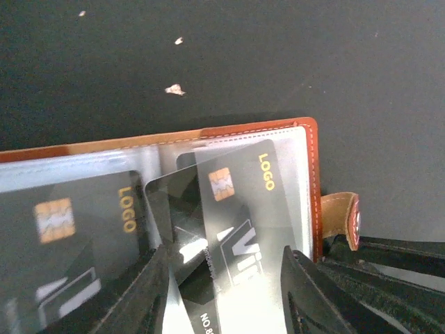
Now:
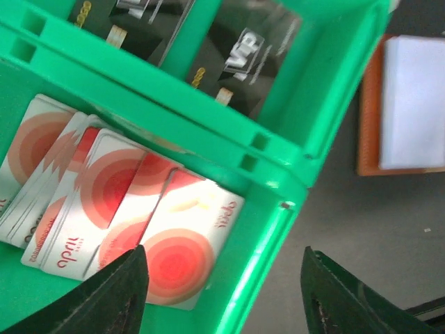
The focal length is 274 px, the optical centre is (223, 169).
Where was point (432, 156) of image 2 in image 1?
out of view
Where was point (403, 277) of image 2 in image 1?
out of view
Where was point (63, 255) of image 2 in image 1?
out of view
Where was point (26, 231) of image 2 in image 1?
out of view
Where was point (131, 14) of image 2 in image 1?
out of view
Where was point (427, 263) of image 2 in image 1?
out of view
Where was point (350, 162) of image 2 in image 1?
out of view
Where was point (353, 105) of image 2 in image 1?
out of view
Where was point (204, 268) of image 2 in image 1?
out of view
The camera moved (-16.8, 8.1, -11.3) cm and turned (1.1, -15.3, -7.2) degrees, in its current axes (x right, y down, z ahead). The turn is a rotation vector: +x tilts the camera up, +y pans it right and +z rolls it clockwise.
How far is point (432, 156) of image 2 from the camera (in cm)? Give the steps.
Match in image 1: out of view, so can't triangulate
Estimated depth ≈ 21.2 cm
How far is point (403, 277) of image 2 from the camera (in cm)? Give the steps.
Match in image 1: out of view, so can't triangulate
Estimated depth ≈ 22.9 cm
